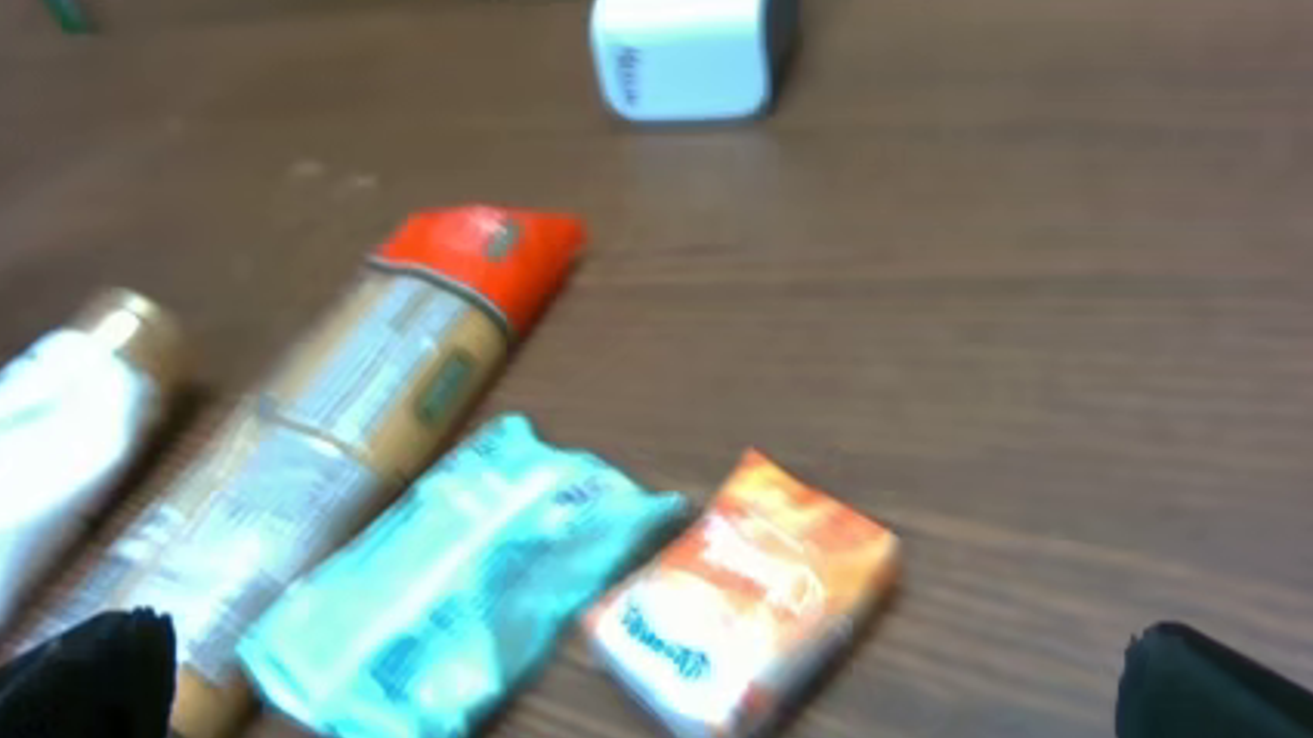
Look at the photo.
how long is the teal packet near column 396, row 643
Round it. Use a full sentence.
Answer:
The longest measurement of the teal packet near column 396, row 643 is around 4 in.
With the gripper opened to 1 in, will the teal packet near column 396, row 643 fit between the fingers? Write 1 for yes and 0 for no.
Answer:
0
